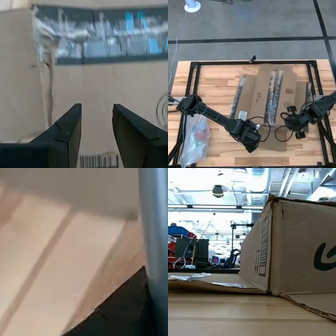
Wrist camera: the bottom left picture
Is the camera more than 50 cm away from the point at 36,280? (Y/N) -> N
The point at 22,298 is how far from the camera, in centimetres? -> roughly 26.4 cm
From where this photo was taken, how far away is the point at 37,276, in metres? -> roughly 0.264 m
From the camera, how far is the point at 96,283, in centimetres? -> roughly 28.0 cm
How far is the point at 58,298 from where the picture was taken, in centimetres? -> roughly 27.2 cm
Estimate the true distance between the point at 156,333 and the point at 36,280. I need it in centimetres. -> roughly 18.8 cm
